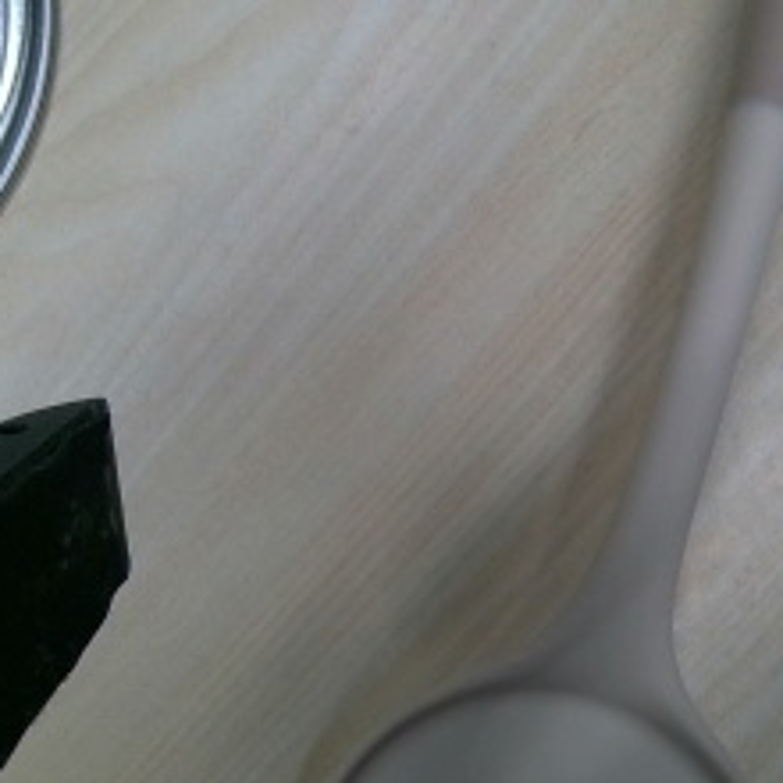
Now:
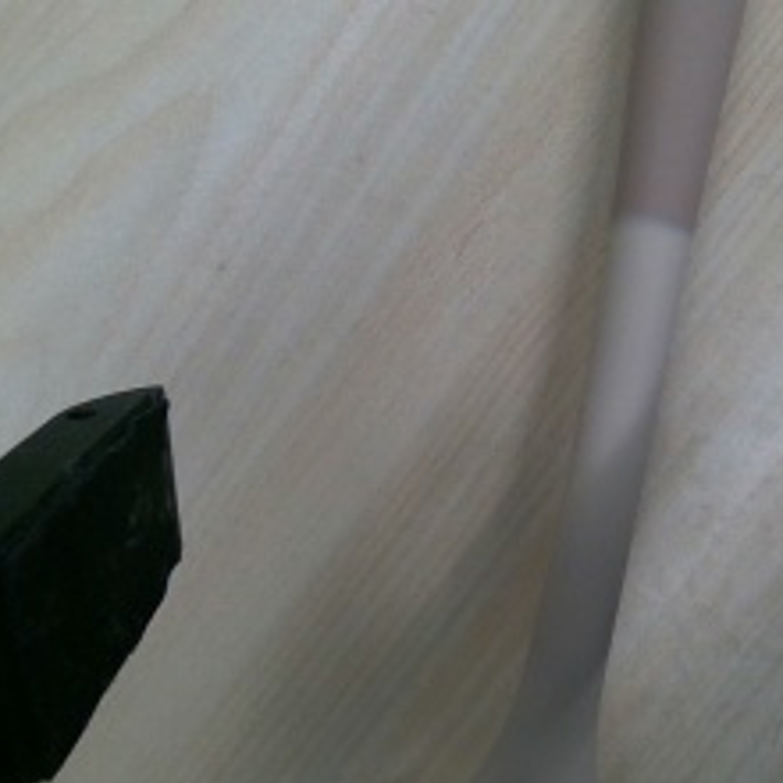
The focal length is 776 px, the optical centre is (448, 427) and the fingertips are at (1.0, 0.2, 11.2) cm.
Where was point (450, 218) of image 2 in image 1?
[570, 106]
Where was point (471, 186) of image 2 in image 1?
[593, 77]
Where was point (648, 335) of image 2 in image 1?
[752, 219]
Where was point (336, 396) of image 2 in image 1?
[450, 259]
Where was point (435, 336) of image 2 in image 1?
[548, 211]
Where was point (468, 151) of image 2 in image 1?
[592, 45]
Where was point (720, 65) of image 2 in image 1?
out of view
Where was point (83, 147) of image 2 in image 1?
[236, 11]
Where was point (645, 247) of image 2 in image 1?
[760, 129]
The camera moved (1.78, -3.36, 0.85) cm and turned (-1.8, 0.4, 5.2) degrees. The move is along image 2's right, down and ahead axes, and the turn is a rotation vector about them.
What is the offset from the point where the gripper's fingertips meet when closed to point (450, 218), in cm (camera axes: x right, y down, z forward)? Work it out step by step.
In image 1: (570, 106)
Lens distortion: small
With the camera's turn undone = (570, 106) rotated by (1.8, -0.4, -5.2) degrees = (535, 68)
Shift in y = 68 - 218 = -150 px
Pixels from centre = 68 - 427 = -359 px
Depth = (focal length · move down - pixels from centre · move ahead) / shift = (776 · (-3.36) - (-359) · 0.85) / (-150) = (-2607.36 - (-305.15)) / (-150) = -2302.21 / (-150) = 15.3 cm
Right of the camera = (x - centre x) · depth / focal length = (450 - 448) · 15.3 / 776 = 0.0 cm
Down from the camera = (y - centre y) · depth / focal length = (218 - 427) · 15.3 / 776 = -4.1 cm
From the fingertips = (right, down, depth) - fingertips = (0.0, -4.1, 15.3) - (1.0, 0.2, 11.2) = (-1.0, -4.3, 4.1) cm
If I closed now, would that point be between the fingertips? no
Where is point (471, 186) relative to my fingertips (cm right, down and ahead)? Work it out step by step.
In image 1: (593, 77)
Lens distortion: small
With the camera's turn undone = (593, 77) rotated by (1.8, -0.4, -5.2) degrees = (556, 36)
Shift in y = 36 - 186 = -150 px
Pixels from centre = 36 - 427 = -391 px
Depth = (focal length · move down - pixels from centre · move ahead) / shift = (776 · (-3.36) - (-391) · 0.85) / (-150) = (-2607.36 - (-332.35)) / (-150) = -2275.01 / (-150) = 15.2 cm
Right of the camera = (x - centre x) · depth / focal length = (471 - 448) · 15.2 / 776 = 0.5 cm
Down from the camera = (y - centre y) · depth / focal length = (186 - 427) · 15.2 / 776 = -4.7 cm
From the fingertips = (right, down, depth) - fingertips = (0.5, -4.7, 15.2) - (1.0, 0.2, 11.2) = (-0.5, -4.9, 4.0) cm
If I closed now, would that point be between the fingertips? no
